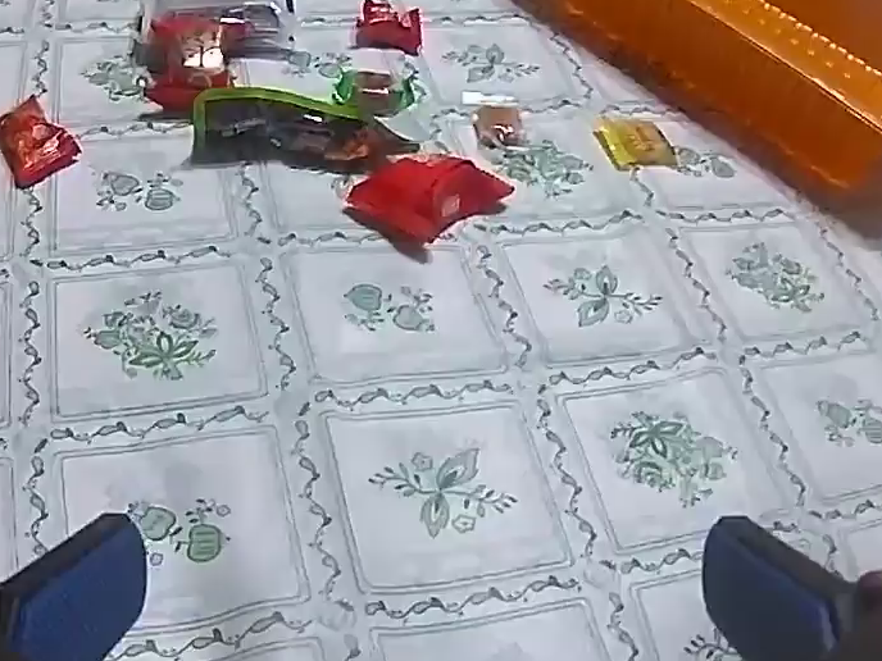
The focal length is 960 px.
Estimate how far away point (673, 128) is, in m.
0.538
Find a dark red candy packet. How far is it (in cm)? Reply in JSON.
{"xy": [410, 197], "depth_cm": 43.2}
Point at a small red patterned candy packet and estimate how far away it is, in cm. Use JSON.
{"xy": [33, 145], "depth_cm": 42.6}
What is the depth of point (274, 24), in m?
0.512
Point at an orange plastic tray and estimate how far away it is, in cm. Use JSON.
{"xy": [845, 36], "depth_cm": 63.7}
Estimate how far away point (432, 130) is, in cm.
49.6
